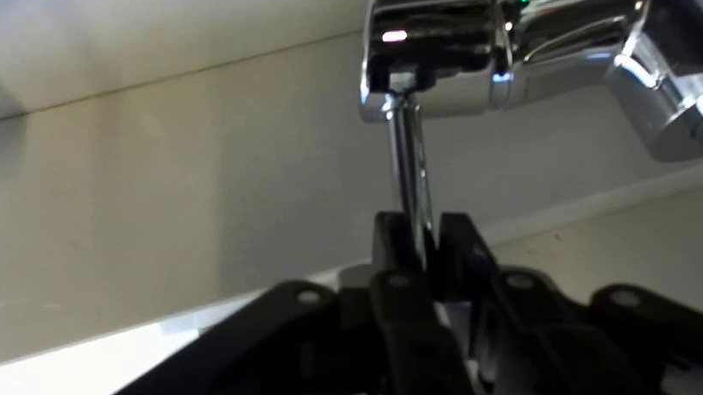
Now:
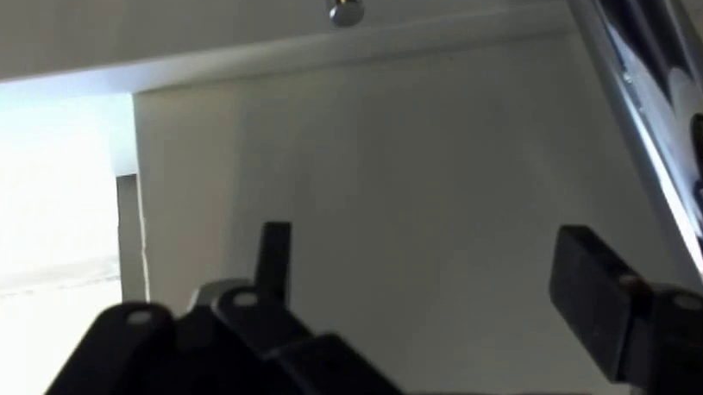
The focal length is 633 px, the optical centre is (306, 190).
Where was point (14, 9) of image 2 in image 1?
[53, 248]
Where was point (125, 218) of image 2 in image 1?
out of view
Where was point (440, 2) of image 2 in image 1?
[548, 186]
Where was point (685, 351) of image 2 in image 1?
on the gripper
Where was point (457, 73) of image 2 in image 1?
[572, 259]
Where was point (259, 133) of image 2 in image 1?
hidden
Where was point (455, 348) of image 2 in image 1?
out of view
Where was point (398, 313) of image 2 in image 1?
out of view
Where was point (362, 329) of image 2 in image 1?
out of view
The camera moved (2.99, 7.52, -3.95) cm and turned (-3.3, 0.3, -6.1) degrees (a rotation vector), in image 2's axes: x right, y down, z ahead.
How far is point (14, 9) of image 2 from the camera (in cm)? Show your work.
Match in image 1: (53, 248)
Lens distortion: small
Without the rotation = (53, 248) rotated by (3.3, -0.3, 6.1) degrees = (47, 184)
Shift in y = 184 − 9 = 175 px
Pixels from centre = 184 − 190 = -6 px
Depth = (focal length × move down − pixels from centre × move ahead) / shift = (633 × 7.52 − (-6) × (-3.95)) / 175 = (4760.16 − 23.7) / 175 = 4736.46 / 175 = 27.1 cm
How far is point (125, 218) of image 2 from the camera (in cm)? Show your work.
Match in image 1: out of view, so can't triangulate
Estimated depth ≈ 35.2 cm
